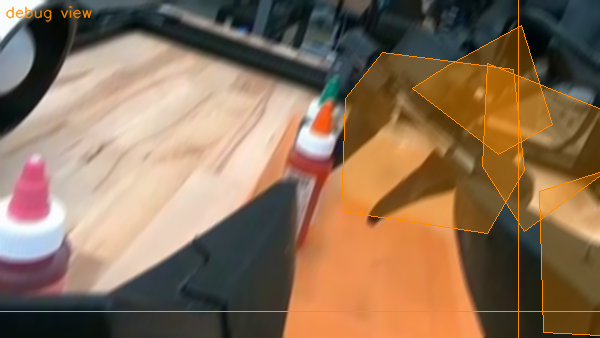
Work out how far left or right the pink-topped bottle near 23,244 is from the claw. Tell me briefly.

Probably 13.3cm to the left.

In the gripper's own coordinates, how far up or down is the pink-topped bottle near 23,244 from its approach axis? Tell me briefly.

Should be 5.9cm down.

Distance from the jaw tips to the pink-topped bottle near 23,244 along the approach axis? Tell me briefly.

Looks like 7.0cm.

